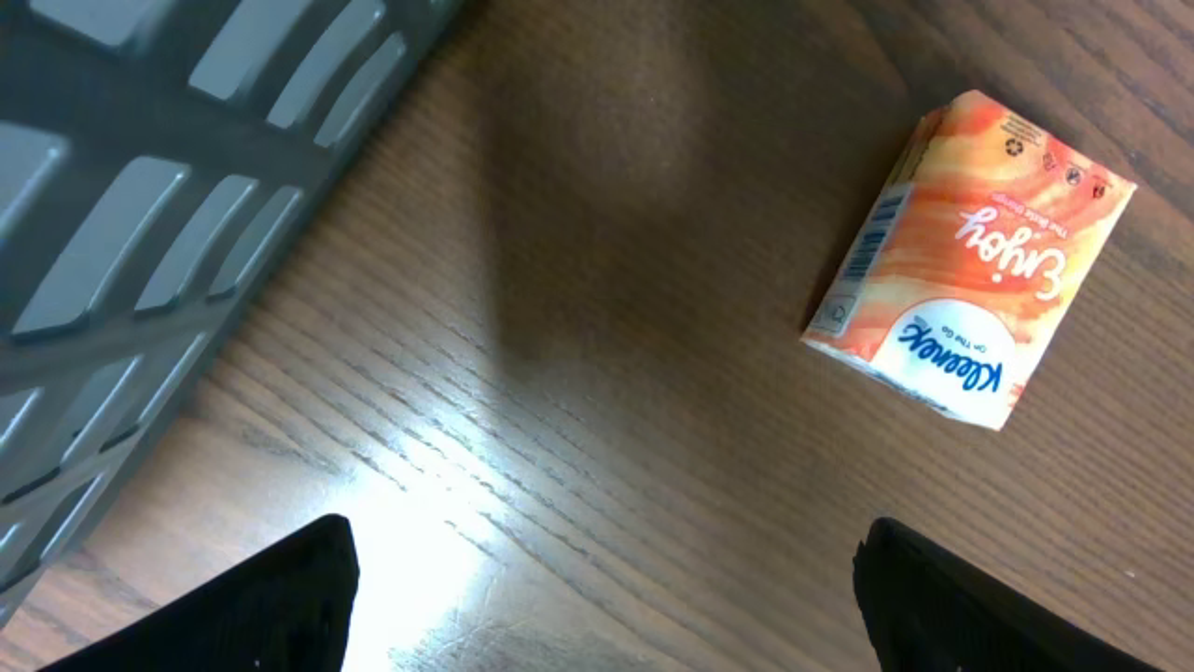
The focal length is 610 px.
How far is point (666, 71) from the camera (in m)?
0.174
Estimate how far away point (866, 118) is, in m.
0.178
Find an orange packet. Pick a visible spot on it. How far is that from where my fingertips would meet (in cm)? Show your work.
Where the fingertips would meet: pixel (594, 551), depth ≈ 9.5 cm
Orange packet: pixel (997, 211), depth ≈ 15.3 cm
Forward = object depth − fingertip depth = 15.3 − 9.5 = 5.8 cm
Right of the fingertips ≈ 10.2 cm
Down from the fingertips ≈ -6.6 cm
Total distance = √(forward² + right² + down²) = √(5.8² + 10.2² + (-6.6)²) = 13.5 cm
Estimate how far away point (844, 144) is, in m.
0.178
